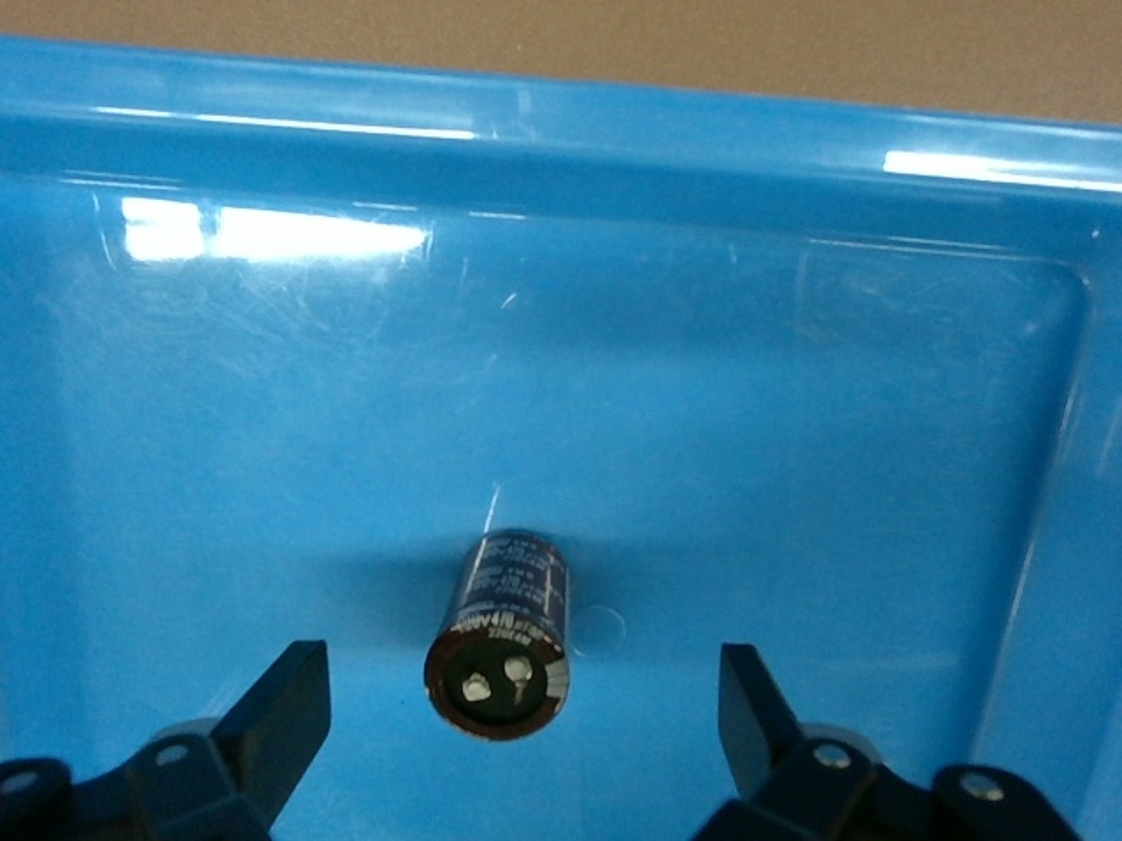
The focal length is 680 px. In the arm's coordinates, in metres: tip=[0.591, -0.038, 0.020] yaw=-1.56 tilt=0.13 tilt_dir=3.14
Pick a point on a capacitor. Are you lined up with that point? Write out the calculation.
Capacitor: at (497, 664)
Spot straight below the gripper: (523, 684)
Error right in the image ≈ -0.004 m
Error up in the image ≈ 0.019 m
Image right, in the arm's axes = (cos(yaw), sin(yaw)) = (cos(-1.56), sin(-1.56)) = (0.011, -1.000)
Image up, in the arm's axes = (-sin(yaw), cos(yaw)) = (1.000, 0.011)
Move = error right · image right + error up · image up = -0.004 · (0.011, -1.000) + 0.019 · (1.000, 0.011) = (0.019, 0.004) m
New position = tip + move = (0.591, -0.038) + (0.019, 0.004) = (0.610, -0.034) m
Length of the move = √(0.019² + 0.004²) = 0.019 m
Lined up (within 0.02 m)? 0.019 < 0.02, so yes
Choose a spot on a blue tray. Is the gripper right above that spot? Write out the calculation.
Blue tray: at (774, 354)
Spot straight below the gripper: (523, 684)
Error right in the image ≈ 0.064 m
Error up in the image ≈ 0.077 m
Image right, in the arm's axes = (cos(yaw), sin(yaw)) = (cos(-1.56), sin(-1.56)) = (0.011, -1.000)
Image up, in the arm's axes = (-sin(yaw), cos(yaw)) = (1.000, 0.011)
Move = error right · image right + error up · image up = 0.064 · (0.011, -1.000) + 0.077 · (1.000, 0.011) = (0.078, -0.063) m
New position = tip + move = (0.591, -0.038) + (0.078, -0.063) = (0.669, -0.101) m
Length of the move = √(0.078² + (-0.063)²) = 0.100 m
Lined up (within 0.02 m)? 0.100 ≥ 0.02, so no
